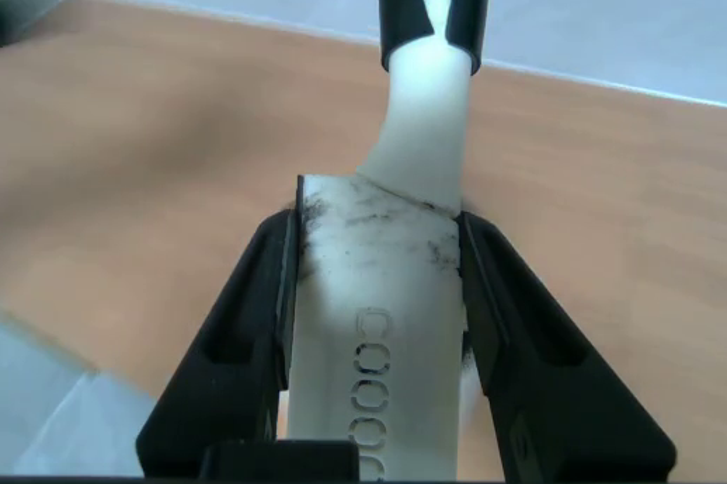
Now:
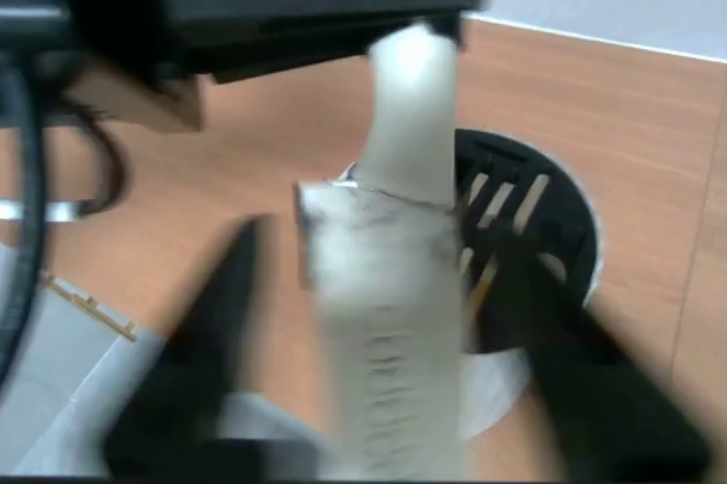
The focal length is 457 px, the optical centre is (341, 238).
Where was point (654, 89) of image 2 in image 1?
[596, 121]
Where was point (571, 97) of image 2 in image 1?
[520, 129]
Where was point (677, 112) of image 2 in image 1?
[617, 143]
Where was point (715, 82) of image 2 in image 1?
[650, 114]
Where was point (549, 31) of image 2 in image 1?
[499, 66]
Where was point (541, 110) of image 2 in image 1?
[491, 141]
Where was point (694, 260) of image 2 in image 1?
[632, 286]
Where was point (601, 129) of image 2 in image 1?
[547, 160]
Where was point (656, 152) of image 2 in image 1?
[598, 181]
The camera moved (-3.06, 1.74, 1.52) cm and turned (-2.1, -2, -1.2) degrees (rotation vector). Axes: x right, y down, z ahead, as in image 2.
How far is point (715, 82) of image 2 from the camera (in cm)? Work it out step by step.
Match in image 1: (650, 114)
Lens distortion: small
Corrected for the turn = (650, 114) rotated by (2.1, 2, 1.2) degrees = (680, 99)
Disparity in x = 680 - 715 = -35 px
Pixels from centre = 680 - 341 = 339 px
Depth = (focal length · move right - pixels from centre · move ahead) / disparity = (457 · (-3.06) - 339 · 1.52) / (-35) = (-1398.42 - 515.28) / (-35) = -1913.7 / (-35) = 54.7 cm
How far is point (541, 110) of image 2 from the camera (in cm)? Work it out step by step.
Match in image 1: (491, 141)
Lens distortion: small
Corrected for the turn = (491, 141) rotated by (2.1, 2, 1.2) degrees = (512, 125)
Disparity in x = 512 - 541 = -29 px
Pixels from centre = 512 - 341 = 171 px
Depth = (focal length · move right - pixels from centre · move ahead) / disparity = (457 · (-3.06) - 171 · 1.52) / (-29) = (-1398.42 - 259.92) / (-29) = -1658.34 / (-29) = 57.2 cm
